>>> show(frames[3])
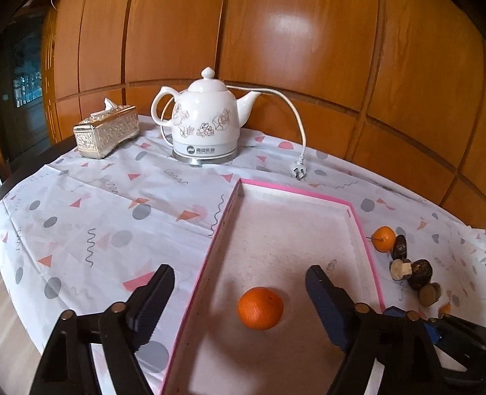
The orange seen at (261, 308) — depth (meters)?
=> 0.135 meters
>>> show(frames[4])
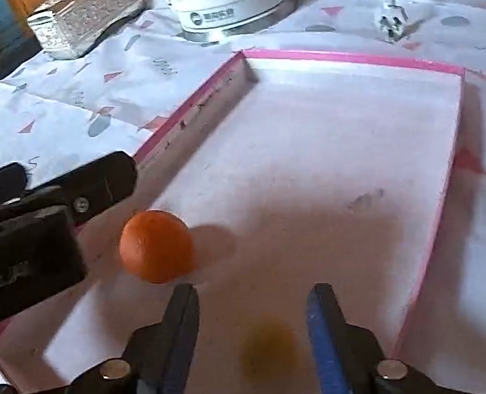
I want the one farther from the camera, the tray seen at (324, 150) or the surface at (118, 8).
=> the surface at (118, 8)
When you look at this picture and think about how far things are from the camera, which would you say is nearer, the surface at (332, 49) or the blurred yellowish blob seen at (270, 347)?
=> the blurred yellowish blob seen at (270, 347)
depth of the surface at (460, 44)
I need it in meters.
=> 0.302 meters
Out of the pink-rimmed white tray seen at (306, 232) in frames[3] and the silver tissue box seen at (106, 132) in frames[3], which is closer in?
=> the pink-rimmed white tray
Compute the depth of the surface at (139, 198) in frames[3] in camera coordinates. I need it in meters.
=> 0.282 meters
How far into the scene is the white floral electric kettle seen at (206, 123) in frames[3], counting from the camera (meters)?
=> 0.345 meters
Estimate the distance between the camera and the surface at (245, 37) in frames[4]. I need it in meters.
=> 0.386 meters
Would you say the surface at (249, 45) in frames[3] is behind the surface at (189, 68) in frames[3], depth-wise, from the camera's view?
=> no
